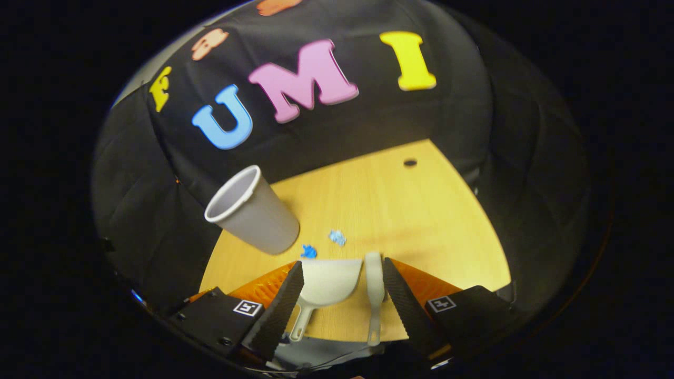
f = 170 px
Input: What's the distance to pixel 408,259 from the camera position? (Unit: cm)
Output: About 27.1 cm.
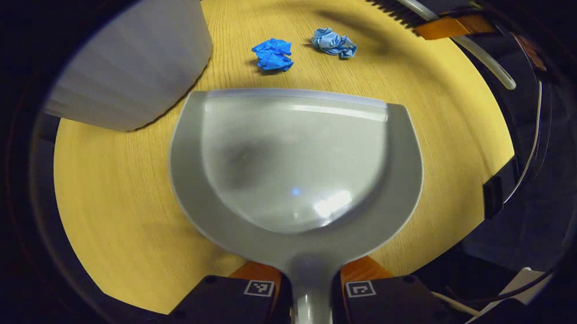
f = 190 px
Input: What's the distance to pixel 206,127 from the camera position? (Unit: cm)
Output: About 14.4 cm.
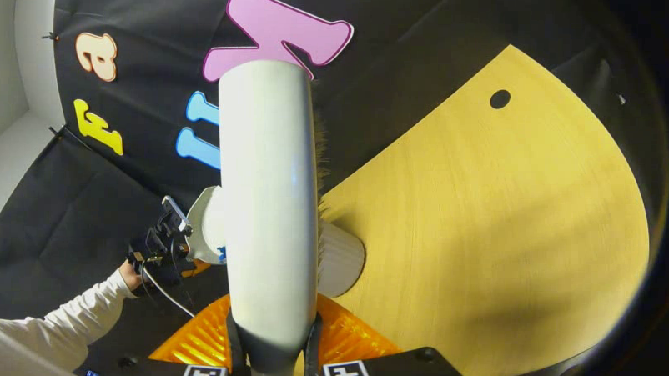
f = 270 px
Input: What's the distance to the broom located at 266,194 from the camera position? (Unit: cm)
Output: About 8.5 cm.
